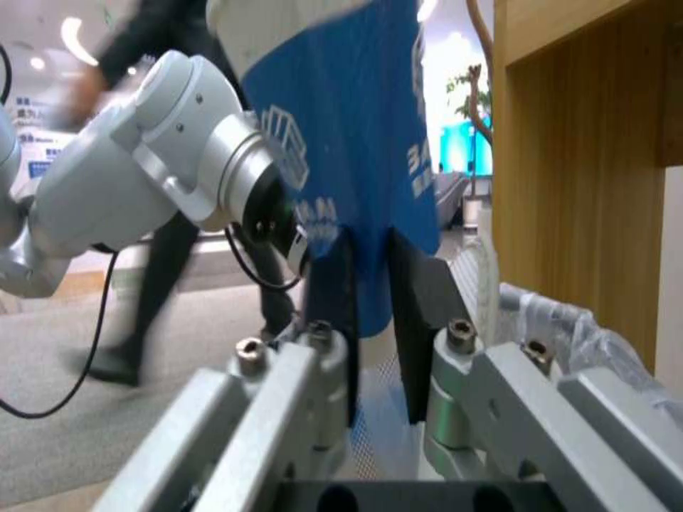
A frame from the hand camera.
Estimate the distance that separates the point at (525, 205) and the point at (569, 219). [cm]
It comes to 10.7 centimetres.
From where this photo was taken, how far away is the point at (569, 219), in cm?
Looks like 63.0 centimetres.
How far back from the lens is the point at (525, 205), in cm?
About 59.6 centimetres.
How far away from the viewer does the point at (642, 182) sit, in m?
0.641 metres from the camera.
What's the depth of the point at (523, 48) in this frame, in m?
0.495 metres from the camera.
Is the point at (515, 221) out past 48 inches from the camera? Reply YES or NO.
NO
